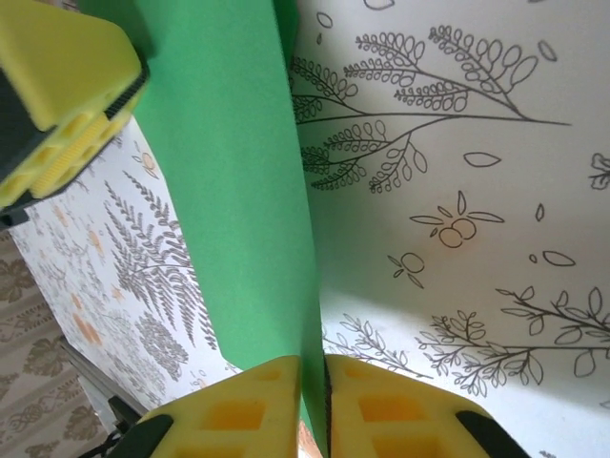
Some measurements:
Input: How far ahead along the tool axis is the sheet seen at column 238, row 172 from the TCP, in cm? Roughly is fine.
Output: About 3cm.
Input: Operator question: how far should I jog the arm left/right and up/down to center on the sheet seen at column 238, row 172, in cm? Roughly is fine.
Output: The offset is 2cm left and 4cm up.
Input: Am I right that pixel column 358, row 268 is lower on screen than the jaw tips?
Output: No.
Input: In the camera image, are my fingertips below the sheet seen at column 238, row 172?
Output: Yes.
